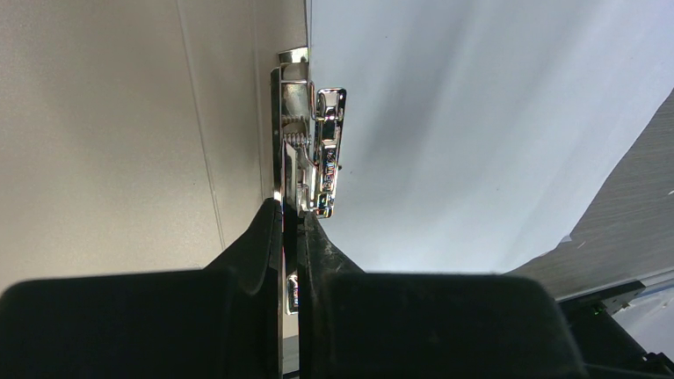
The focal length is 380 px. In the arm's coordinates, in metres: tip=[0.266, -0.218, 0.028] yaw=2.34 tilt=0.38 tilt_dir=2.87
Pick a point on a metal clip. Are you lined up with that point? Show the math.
Metal clip: pixel (320, 150)
Going straight down, the gripper lands at: (285, 198)
Offset right in the picture ≈ 0.016 m
Offset up in the picture ≈ 0.019 m
Picture right, in the arm's axes = (cos(yaw), sin(yaw)) = (cos(2.34), sin(2.34)) = (-0.696, 0.718)
Picture up, in the arm's axes = (-sin(yaw), cos(yaw)) = (-0.718, -0.696)
Move = offset right × picture right + offset up × picture up = 0.016 × (-0.696, 0.718) + 0.019 × (-0.718, -0.696) = (-0.025, -0.002) m
New position = tip + move = (0.266, -0.218) + (-0.025, -0.002) = (0.241, -0.220) m
Length of the move = √((-0.025)² + (-0.002)²) = 0.025 m
Lined up (within 0.02 m)? 0.025 ≥ 0.02, so no
